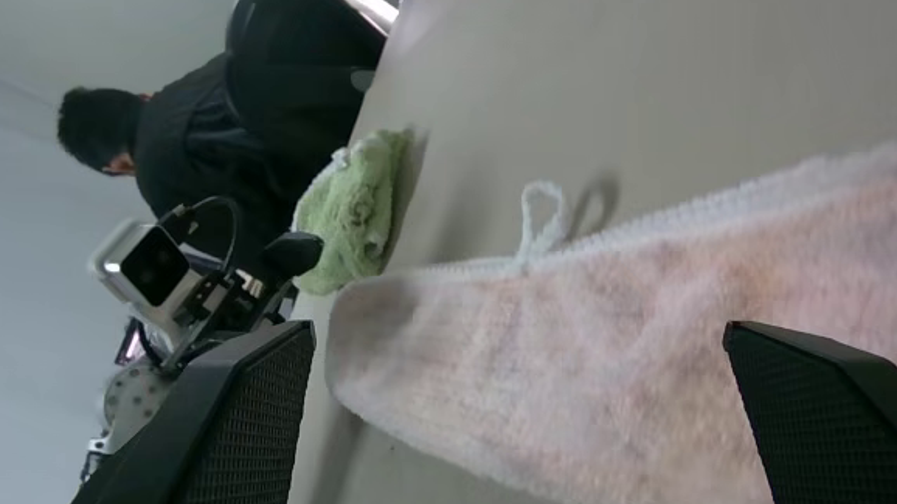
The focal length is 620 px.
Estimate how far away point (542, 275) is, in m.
0.286
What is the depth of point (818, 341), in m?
0.087
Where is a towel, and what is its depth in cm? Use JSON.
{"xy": [564, 372], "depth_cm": 24.8}
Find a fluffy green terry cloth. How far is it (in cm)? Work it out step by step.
Position in the image: (346, 207)
Opposite edges: (326, 294), (361, 139)
Size in pixels = √((361 − 326)² + (294 − 139)²) = 159 px
Physical size ≈ 14.1 cm
Depth = focal length × physical size ÷ size in pixels = 620 × 14.1 ÷ 159 = 55.0 cm
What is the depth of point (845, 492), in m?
0.073
